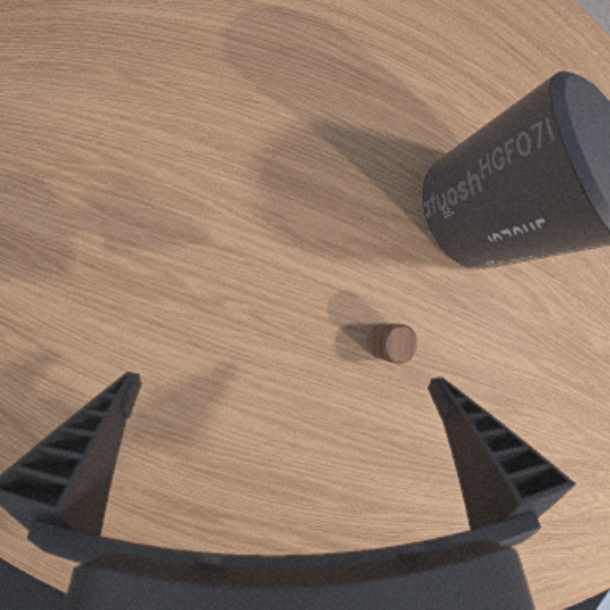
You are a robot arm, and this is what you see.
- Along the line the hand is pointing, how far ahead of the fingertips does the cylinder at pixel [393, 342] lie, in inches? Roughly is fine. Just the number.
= 2
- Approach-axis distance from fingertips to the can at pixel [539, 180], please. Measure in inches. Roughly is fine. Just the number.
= 1
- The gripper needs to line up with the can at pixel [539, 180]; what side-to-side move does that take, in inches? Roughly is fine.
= right: 4
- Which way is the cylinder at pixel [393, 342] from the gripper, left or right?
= right
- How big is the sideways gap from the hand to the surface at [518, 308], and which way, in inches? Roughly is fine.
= right: 6
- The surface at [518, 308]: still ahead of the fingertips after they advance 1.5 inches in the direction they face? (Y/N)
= Y.
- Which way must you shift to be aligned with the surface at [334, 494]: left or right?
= right
